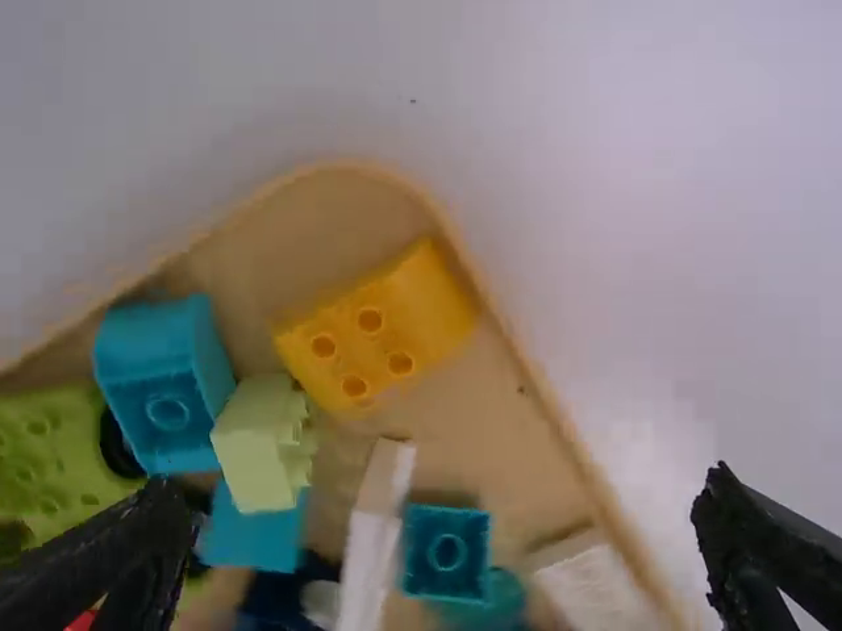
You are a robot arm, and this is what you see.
**Question:** Estimate the straight-line distance from the gripper tips to the pale-green plastic block seen at (259, 442). Measure in cm. Number only.
**Answer:** 8.2

**Question:** left/right distance from the fingertips to the teal plastic block seen at (158, 381)
Measure in cm.
**Answer:** left by 8.6

**Question:** How far to go forward till I'm level with the teal plastic block seen at (158, 381)? Measure in cm. Number only.
**Answer:** 6.4

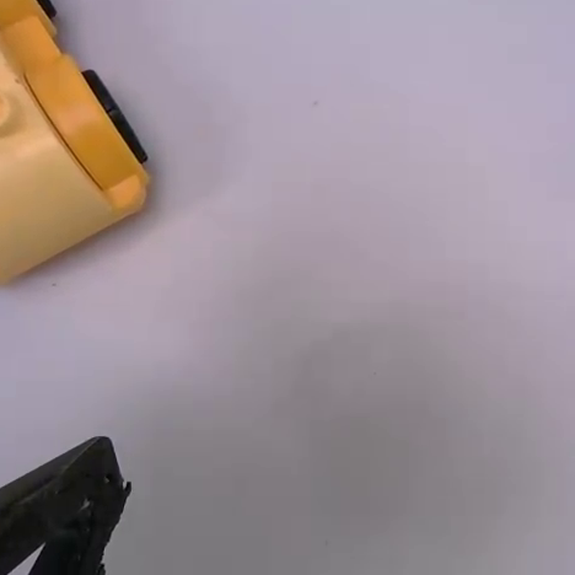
**Question:** Estimate the straight-line distance from the gripper tips to the car seen at (30, 157). Measure in cm. Number only.
**Answer:** 9.8

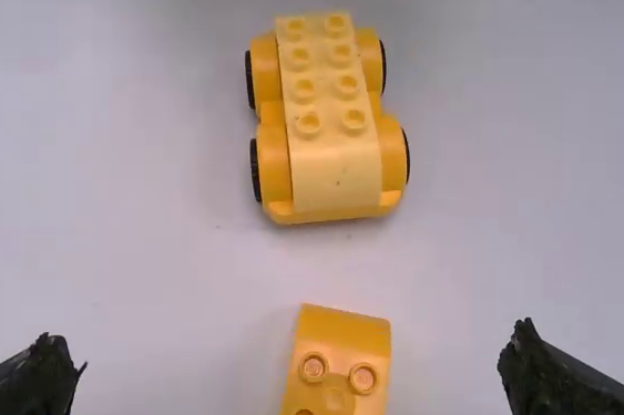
**Question:** Estimate the straight-line distance from the gripper tips to the block seen at (334, 394). Measure in cm. Number only.
**Answer:** 5.1

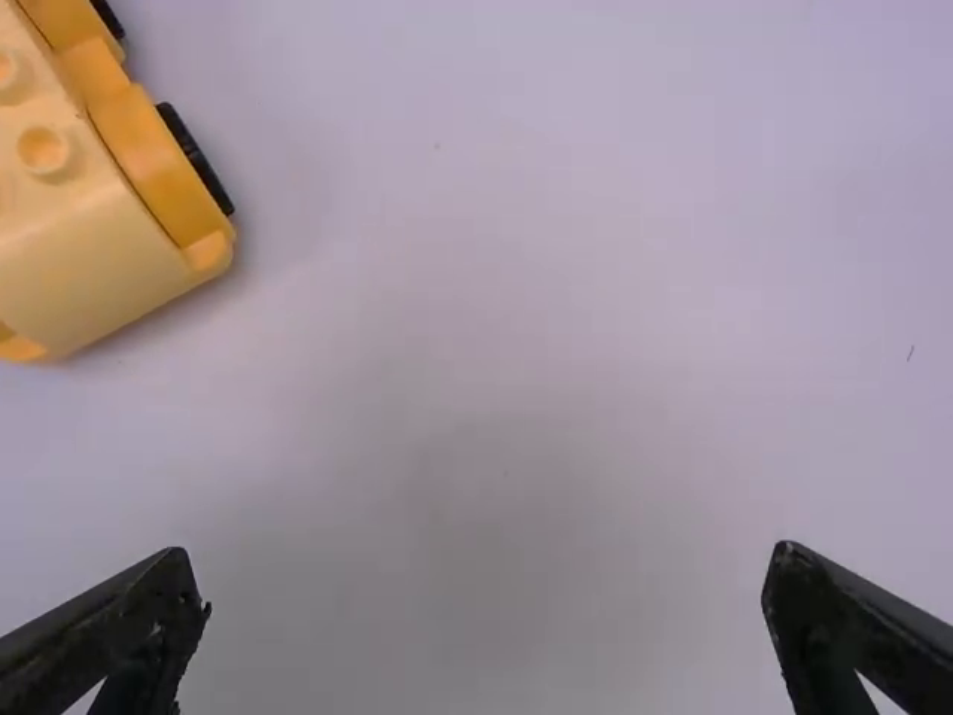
**Question:** Estimate the straight-line distance from the gripper tips to the car seen at (104, 195). Measure in cm. Number only.
**Answer:** 9.7

